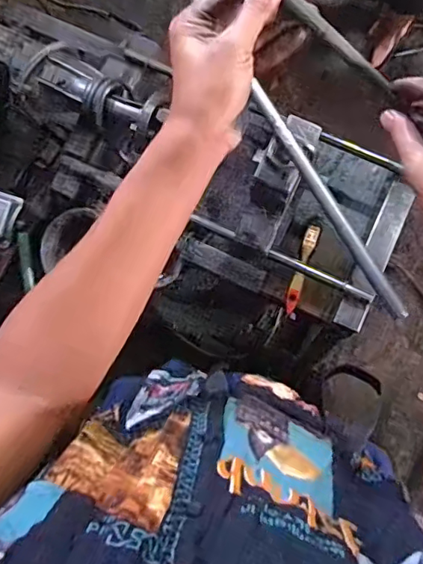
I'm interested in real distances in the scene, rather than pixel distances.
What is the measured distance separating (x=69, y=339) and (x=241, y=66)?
226 mm

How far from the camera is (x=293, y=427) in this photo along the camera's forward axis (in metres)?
0.468

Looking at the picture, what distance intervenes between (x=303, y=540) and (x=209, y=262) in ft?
2.000

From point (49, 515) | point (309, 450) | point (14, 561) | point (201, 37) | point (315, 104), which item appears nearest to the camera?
point (14, 561)

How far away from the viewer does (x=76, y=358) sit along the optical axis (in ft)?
1.303

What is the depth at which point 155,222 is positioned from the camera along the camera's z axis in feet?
1.240

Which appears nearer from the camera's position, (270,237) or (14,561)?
(14,561)

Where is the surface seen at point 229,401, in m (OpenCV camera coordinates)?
(0.017, 0.106, 0.486)

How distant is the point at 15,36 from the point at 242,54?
60.0 centimetres

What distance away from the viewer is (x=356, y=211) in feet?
2.795

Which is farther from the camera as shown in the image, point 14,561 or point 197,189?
point 197,189

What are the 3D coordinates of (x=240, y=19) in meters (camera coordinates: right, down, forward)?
(0.019, -0.175, 0.334)

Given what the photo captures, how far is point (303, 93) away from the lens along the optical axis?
4.954ft

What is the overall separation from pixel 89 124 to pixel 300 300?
0.427m

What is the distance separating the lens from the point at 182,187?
0.369m

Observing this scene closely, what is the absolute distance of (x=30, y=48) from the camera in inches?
31.11

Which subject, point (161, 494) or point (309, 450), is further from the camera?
point (309, 450)

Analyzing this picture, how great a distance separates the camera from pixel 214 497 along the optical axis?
34.6cm

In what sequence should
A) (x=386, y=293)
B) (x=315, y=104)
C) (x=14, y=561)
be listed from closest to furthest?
1. (x=14, y=561)
2. (x=386, y=293)
3. (x=315, y=104)

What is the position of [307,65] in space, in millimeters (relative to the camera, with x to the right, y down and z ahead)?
(282, -637, 1468)

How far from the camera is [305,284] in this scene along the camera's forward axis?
2.705ft

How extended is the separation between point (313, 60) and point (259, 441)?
132.0cm

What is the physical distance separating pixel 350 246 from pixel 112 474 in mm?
353
